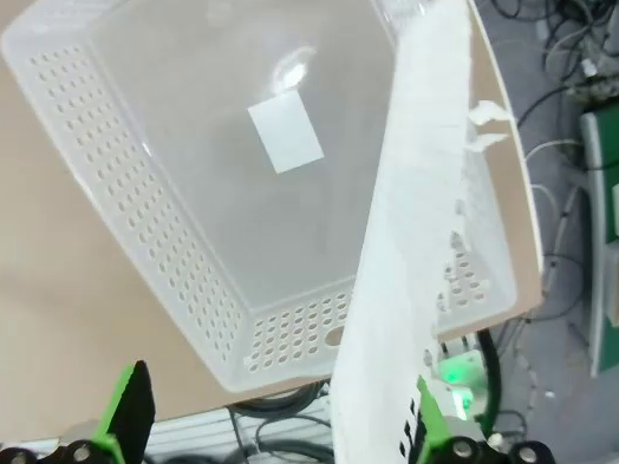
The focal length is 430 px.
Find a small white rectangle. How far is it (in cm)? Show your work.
Location: (279, 117)
Opposite edges: (271, 98), (300, 165)
Size in the image = √((300 − 271)² + (165 − 98)²) = 73 px
True size ≈ 5.0 cm
Distance from the camera = focal length × true size ÷ size in the image = 430 × 5.0 ÷ 73 = 29.5 cm
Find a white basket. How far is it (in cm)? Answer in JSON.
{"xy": [259, 318], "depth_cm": 35.2}
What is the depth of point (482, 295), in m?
0.263
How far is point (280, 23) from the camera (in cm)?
24.0
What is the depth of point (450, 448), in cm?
8.8
